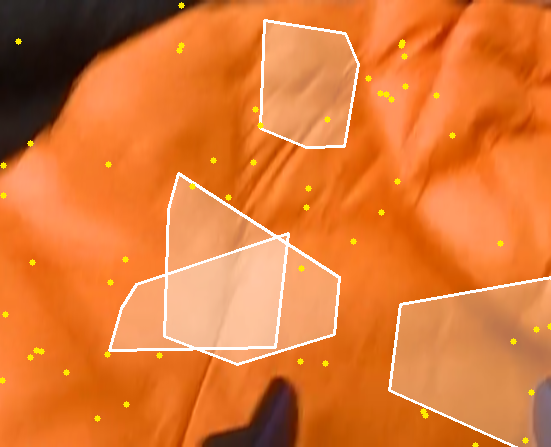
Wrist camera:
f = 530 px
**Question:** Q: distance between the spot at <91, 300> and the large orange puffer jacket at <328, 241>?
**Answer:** roughly 84 mm

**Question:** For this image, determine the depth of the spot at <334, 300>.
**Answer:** About 171 mm from the camera.

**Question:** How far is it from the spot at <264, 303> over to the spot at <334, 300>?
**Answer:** That's roughly 23 mm.

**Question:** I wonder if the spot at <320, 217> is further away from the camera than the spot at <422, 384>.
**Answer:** yep

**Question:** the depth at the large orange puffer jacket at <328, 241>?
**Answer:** Depth: 186 mm.

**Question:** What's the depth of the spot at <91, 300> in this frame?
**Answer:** 157 mm.

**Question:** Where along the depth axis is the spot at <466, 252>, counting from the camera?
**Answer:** Looks like 168 mm.

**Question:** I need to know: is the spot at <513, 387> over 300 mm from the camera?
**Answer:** nope

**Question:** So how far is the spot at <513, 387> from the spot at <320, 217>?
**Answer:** roughly 91 mm

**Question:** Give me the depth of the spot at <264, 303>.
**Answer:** Close to 168 mm.

